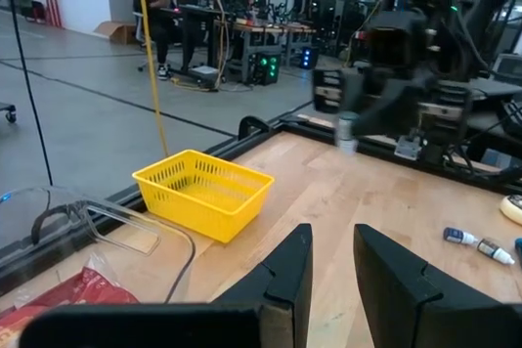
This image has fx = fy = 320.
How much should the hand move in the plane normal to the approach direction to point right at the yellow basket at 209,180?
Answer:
154 mm left, then 111 mm down
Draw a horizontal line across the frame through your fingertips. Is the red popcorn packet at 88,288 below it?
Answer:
yes
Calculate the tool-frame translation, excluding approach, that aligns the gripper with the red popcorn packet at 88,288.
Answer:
190 mm left, then 121 mm down
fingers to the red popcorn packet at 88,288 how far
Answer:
~255 mm
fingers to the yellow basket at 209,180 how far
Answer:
~406 mm
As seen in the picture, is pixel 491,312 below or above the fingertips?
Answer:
below
